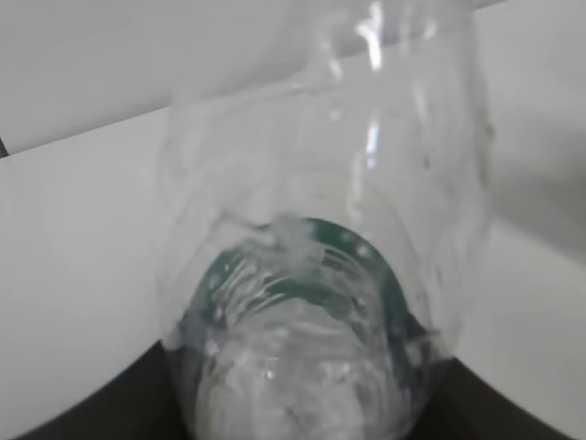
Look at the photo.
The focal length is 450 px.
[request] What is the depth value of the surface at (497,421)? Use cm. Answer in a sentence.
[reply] Measured from the camera, the surface at (497,421) is 7.0 centimetres away.
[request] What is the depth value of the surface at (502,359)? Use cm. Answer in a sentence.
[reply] Measured from the camera, the surface at (502,359) is 21.4 centimetres away.
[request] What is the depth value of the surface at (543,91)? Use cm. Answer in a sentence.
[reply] Measured from the camera, the surface at (543,91) is 41.6 centimetres away.
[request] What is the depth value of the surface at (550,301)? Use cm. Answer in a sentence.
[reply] Measured from the camera, the surface at (550,301) is 24.1 centimetres away.
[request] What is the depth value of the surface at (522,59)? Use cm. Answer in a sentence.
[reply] Measured from the camera, the surface at (522,59) is 46.8 centimetres away.
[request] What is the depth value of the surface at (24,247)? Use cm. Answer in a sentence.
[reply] Measured from the camera, the surface at (24,247) is 25.5 centimetres away.
